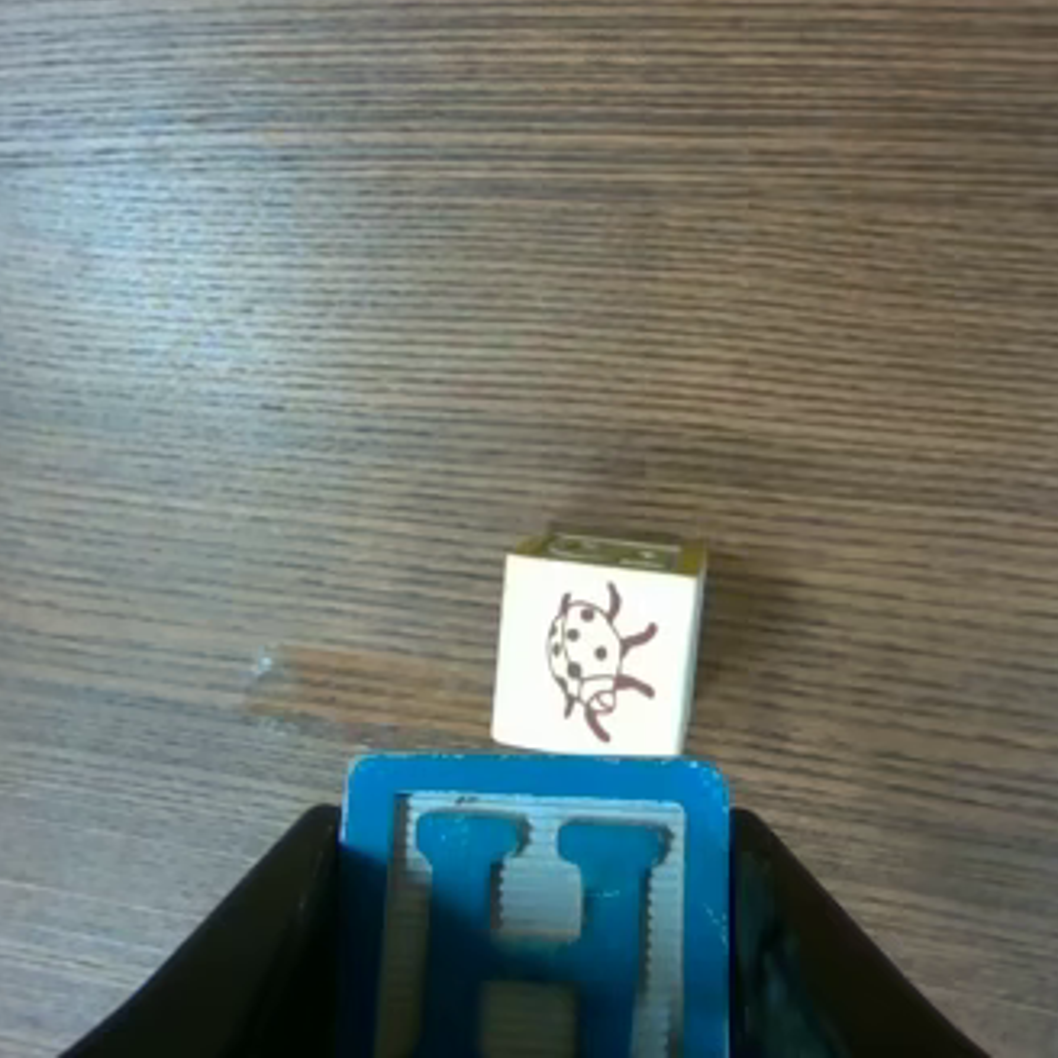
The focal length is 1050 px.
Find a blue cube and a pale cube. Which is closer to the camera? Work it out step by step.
Blue cube: at (543, 882), depth ≈ 8.2 cm
Pale cube: at (608, 646), depth ≈ 15.8 cm
Comparison: 8.2 < 15.8
Closer: blue cube
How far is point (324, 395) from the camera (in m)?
0.196
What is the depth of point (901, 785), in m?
0.181
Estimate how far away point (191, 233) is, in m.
0.198
